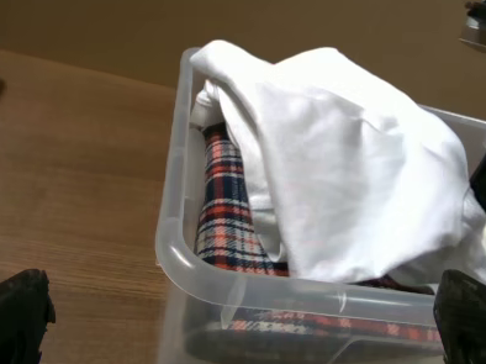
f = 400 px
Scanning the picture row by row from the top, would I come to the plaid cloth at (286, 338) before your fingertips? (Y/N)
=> N.
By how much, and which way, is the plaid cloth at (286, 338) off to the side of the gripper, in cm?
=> 1.9 to the right
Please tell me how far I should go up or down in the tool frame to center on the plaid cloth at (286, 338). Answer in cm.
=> 8.0 down
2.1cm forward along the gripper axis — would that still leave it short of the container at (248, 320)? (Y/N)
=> Y.
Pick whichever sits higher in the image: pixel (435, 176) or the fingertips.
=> Pixel (435, 176).
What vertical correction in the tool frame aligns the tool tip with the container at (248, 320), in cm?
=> 6.2 down
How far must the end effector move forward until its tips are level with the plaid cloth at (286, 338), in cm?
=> 5.0
